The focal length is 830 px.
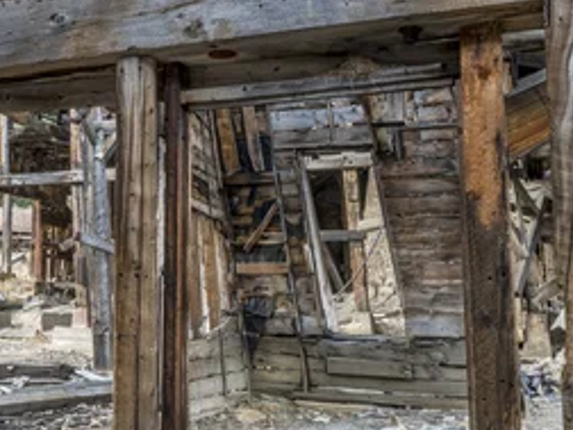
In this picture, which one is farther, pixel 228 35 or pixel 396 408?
pixel 396 408

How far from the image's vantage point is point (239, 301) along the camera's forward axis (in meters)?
10.9

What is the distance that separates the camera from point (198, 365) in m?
9.71

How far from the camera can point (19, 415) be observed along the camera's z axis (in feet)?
29.7

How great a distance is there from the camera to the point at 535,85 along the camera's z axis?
8.66 m

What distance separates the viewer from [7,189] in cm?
1580

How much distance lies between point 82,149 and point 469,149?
9386mm

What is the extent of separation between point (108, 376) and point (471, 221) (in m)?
8.32

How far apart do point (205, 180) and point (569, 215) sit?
7.63m

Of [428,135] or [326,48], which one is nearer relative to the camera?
[326,48]

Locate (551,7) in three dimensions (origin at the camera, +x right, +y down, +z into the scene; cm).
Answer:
(92, -73, 310)

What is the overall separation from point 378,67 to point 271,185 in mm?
7327

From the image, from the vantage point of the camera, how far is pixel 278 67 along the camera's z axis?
148 inches

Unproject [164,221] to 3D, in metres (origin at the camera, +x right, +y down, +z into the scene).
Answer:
(-0.58, 0.03, 3.93)

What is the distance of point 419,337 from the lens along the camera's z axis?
10.3 metres

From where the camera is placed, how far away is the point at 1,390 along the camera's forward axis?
9.93 metres

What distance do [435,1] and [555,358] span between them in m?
11.0

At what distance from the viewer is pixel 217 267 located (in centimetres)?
1064

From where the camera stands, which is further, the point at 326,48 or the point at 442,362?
the point at 442,362

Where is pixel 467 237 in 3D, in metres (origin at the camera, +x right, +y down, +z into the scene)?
(0.65, 0.08, 3.24)

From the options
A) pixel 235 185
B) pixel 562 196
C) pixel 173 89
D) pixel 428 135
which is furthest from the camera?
pixel 235 185

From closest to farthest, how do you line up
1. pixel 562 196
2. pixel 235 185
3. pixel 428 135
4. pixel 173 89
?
pixel 562 196 < pixel 173 89 < pixel 428 135 < pixel 235 185

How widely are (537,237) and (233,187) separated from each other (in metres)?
5.58
